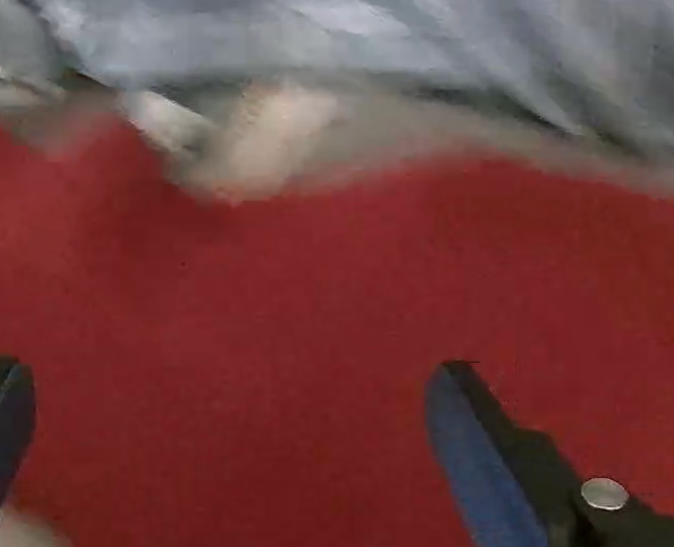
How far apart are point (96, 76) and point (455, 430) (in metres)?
0.31

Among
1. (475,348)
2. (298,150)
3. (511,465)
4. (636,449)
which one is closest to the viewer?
(511,465)

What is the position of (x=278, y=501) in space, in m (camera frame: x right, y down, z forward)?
(-0.014, 0.062, 0.166)

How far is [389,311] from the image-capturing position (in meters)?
0.20

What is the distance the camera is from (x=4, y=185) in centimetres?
22.4

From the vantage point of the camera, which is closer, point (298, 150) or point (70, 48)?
point (298, 150)

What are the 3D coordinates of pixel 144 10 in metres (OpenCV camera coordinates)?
(-0.101, -0.141, 0.313)

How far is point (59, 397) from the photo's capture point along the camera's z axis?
0.587 feet

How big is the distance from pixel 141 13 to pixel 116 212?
0.17 m

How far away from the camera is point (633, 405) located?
169 millimetres

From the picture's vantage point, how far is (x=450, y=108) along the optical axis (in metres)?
0.26

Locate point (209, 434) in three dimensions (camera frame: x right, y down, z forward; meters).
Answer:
(-0.035, 0.046, 0.177)

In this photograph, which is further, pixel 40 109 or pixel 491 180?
pixel 40 109

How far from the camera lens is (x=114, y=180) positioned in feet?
0.68

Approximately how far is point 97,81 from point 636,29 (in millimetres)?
280

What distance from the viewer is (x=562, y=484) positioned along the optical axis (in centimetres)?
8.4

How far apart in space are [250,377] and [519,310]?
83 millimetres

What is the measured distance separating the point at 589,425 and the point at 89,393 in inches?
5.69

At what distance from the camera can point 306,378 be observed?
186 millimetres

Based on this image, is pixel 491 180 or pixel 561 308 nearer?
pixel 561 308

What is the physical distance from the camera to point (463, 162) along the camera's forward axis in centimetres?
22.5

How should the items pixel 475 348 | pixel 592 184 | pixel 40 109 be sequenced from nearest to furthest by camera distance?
pixel 475 348
pixel 592 184
pixel 40 109

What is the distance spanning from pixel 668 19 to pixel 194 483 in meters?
0.22
